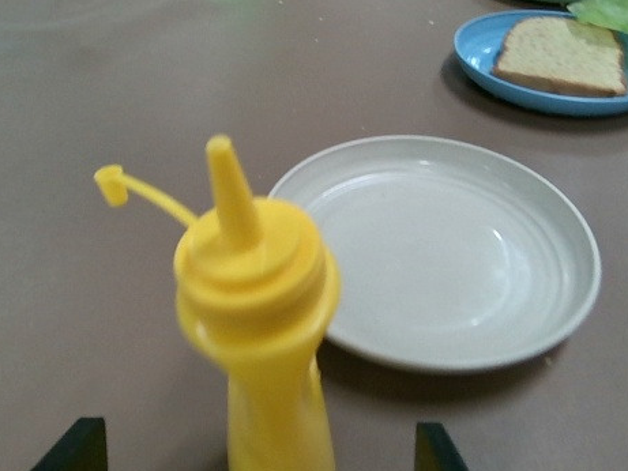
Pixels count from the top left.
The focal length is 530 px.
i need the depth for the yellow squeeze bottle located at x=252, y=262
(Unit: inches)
4.8 inches.

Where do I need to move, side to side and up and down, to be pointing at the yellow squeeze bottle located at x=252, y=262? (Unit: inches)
Left: 0.0 inches; up: 2.3 inches.

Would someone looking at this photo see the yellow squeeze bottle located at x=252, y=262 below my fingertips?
No.

